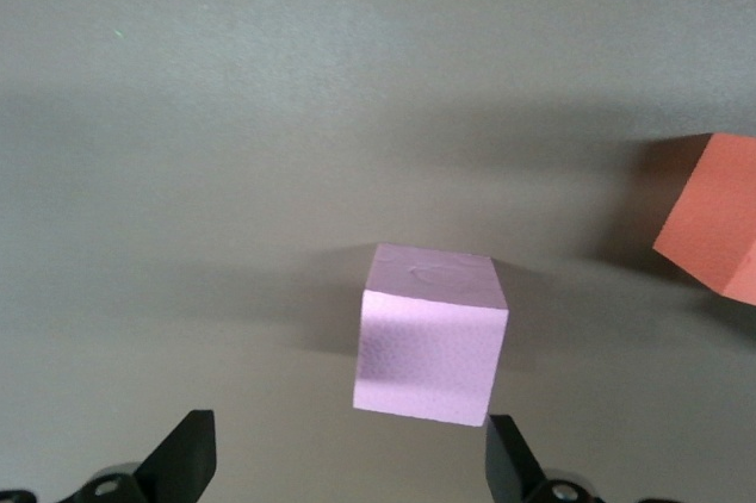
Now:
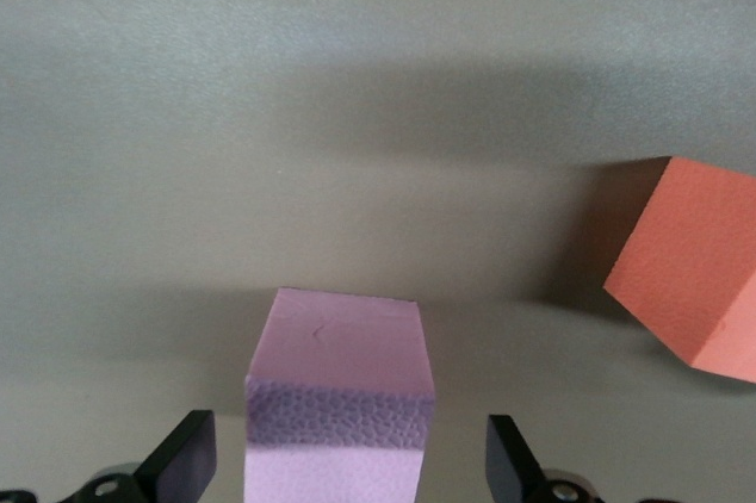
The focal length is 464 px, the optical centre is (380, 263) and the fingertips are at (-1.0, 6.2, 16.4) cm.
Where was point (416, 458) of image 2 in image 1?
[491, 365]
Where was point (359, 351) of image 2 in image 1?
[447, 283]
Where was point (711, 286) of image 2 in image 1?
[740, 231]
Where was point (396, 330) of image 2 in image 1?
[475, 273]
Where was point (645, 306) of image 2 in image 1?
[686, 256]
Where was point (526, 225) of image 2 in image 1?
[584, 192]
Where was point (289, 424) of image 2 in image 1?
[394, 331]
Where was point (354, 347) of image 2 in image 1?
[443, 281]
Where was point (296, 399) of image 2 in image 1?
[401, 310]
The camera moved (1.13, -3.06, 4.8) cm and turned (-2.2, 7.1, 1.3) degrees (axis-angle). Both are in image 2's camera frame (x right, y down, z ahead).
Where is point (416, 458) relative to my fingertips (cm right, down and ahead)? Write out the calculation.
In image 1: (491, 365)
Lens distortion: small
Without the rotation = (491, 365) rotated by (2.2, -7.1, -1.3) degrees = (433, 343)
Shift in y = 343 - 458 = -115 px
Pixels from centre = 343 - 263 = 80 px
Depth = (focal length × move down - pixels from centre × move ahead) / shift = (464 × (-3.06) - 80 × 4.8) / (-115) = (-1419.84 - 384) / (-115) = -1803.84 / (-115) = 15.7 cm
Right of the camera = (x - centre x) × depth / focal length = (416 - 380) × 15.7 / 464 = 1.2 cm
Down from the camera = (y - centre y) × depth / focal length = (458 - 263) × 15.7 / 464 = 6.6 cm
Offset = (right, down, depth) - fingertips = (1.2, 6.6, 15.7) - (-1.0, 6.2, 16.4) = (2.2, 0.4, -0.7) cm
Would the fingertips close on that exact spot? maybe
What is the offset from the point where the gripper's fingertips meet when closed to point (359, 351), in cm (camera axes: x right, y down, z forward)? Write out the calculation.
In image 1: (447, 283)
Lens distortion: small
Without the rotation = (447, 283) rotated by (2.2, -7.1, -1.3) degrees = (389, 264)
Shift in y = 264 - 351 = -87 px
Pixels from centre = 264 - 263 = 1 px
Depth = (focal length × move down - pixels from centre × move ahead) / shift = (464 × (-3.06) - 1 × 4.8) / (-87) = (-1419.84 - 4.8) / (-87) = -1424.64 / (-87) = 16.4 cm
Right of the camera = (x - centre x) × depth / focal length = (359 - 380) × 16.4 / 464 = -0.7 cm
Down from the camera = (y - centre y) × depth / focal length = (351 - 263) × 16.4 / 464 = 3.1 cm
Offset = (right, down, depth) - fingertips = (-0.7, 3.1, 16.4) - (-1.0, 6.2, 16.4) = (0.3, -3.1, 0.0) cm
Would the fingertips close on that exact spot? no
